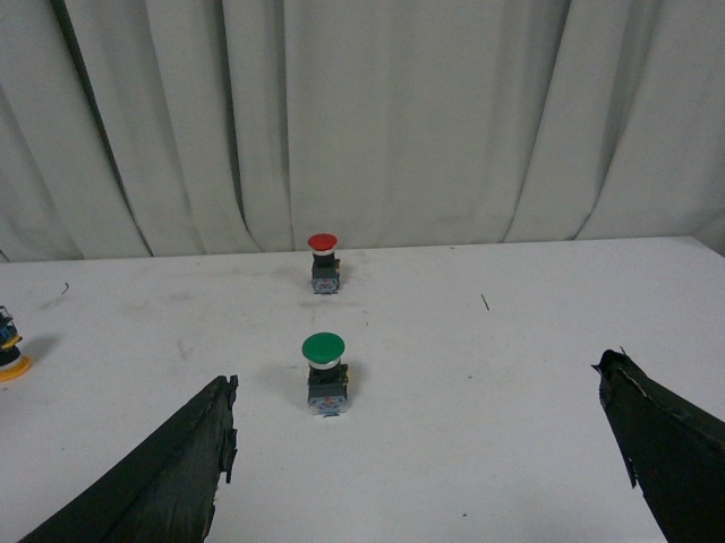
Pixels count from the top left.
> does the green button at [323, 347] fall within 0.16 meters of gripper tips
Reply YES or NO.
NO
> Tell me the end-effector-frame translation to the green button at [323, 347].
left by 0.045 meters, down by 0.186 meters, forward by 0.240 meters
